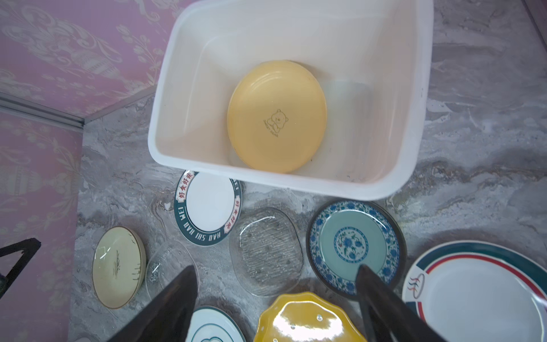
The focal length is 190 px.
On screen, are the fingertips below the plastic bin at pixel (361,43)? yes
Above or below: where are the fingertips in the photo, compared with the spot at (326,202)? below
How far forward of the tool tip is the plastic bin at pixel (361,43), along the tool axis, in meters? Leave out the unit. 0.264
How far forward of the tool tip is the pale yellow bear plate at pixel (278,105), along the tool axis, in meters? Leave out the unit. 0.329
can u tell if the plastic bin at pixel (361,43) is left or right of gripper right
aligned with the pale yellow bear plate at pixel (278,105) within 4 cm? yes
